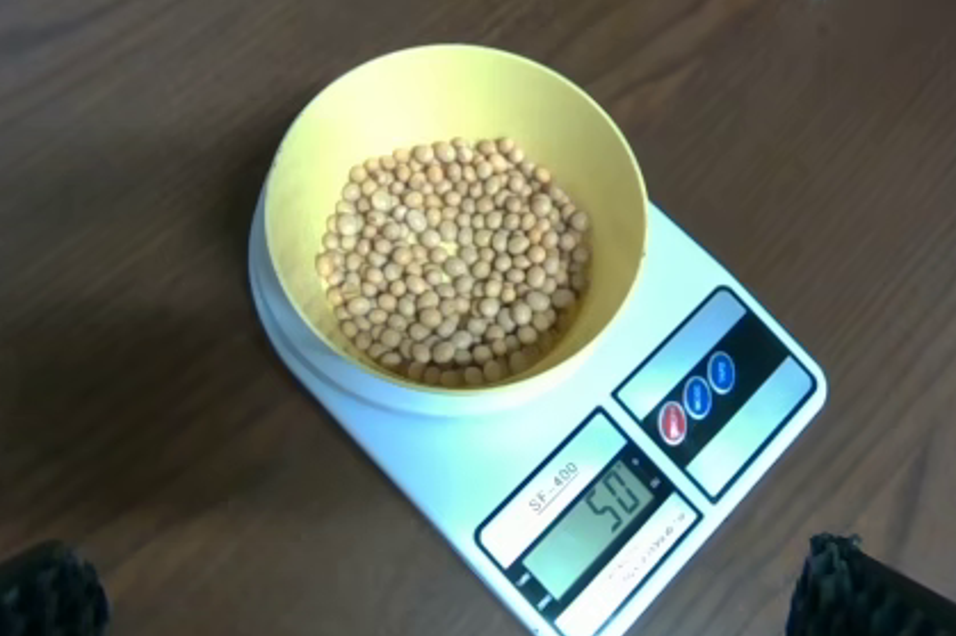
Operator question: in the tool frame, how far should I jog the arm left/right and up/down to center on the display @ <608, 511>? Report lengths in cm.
You'd move 6cm to the right and 11cm down.
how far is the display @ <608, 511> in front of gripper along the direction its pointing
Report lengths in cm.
Roughly 14cm ahead of the tips.
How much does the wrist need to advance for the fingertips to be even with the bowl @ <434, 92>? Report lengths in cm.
That'd be 21cm.
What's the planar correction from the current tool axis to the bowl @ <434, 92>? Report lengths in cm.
You'd move 1cm to the left and 3cm up.
